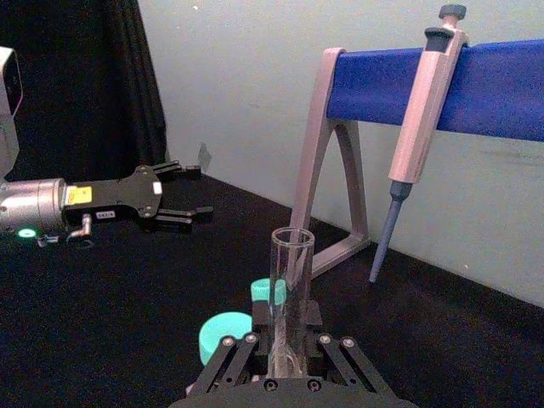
Query: From where this photo was taken, how far away is the surface at column 42, row 14? No need to be exact. Reply in plain English.
Result: Seen from the camera, the surface at column 42, row 14 lies at a depth of 76 cm.
Query: From where this photo was taken, how far away is the surface at column 43, row 270? No need to be exact. Reply in plain English.
Result: Seen from the camera, the surface at column 43, row 270 lies at a depth of 47 cm.
Query: From where this photo was taken, how far away is the surface at column 395, row 19? No need to be exact. Reply in plain English.
Result: Seen from the camera, the surface at column 395, row 19 lies at a depth of 40 cm.
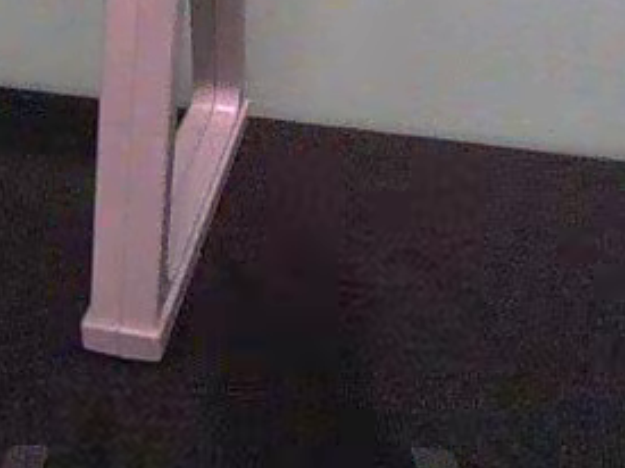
Query: From where this photo was taken, how far away is the surface at column 353, row 105? No need to be exact. Reply in plain English.
Result: Seen from the camera, the surface at column 353, row 105 lies at a depth of 42 cm.
Query: From where this photo was taken, how far away is the surface at column 544, row 239? No need to be exact. Reply in plain English.
Result: Seen from the camera, the surface at column 544, row 239 lies at a depth of 36 cm.
Query: From where this photo was taken, how far away is the surface at column 176, row 362? No need to be exact. Reply in plain English.
Result: Seen from the camera, the surface at column 176, row 362 lies at a depth of 28 cm.
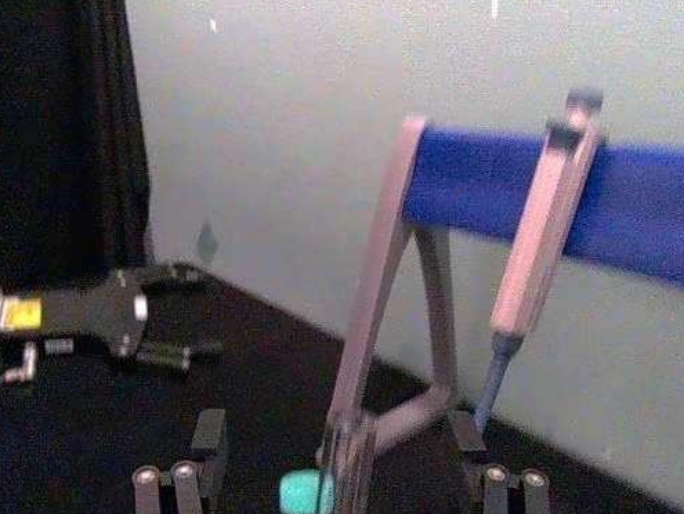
Query: From where this photo was taken, how far away is the surface at column 470, row 217? No need to be exact. Reply in plain English.
Result: Seen from the camera, the surface at column 470, row 217 lies at a depth of 37 cm.
Query: From where this photo was taken, how far away is the surface at column 108, row 235? No need to be exact. Reply in plain English.
Result: Seen from the camera, the surface at column 108, row 235 lies at a depth of 98 cm.
Query: From where this photo was taken, how far away is the surface at column 13, row 420? No need to be exact. Reply in plain English.
Result: Seen from the camera, the surface at column 13, row 420 lies at a depth of 47 cm.
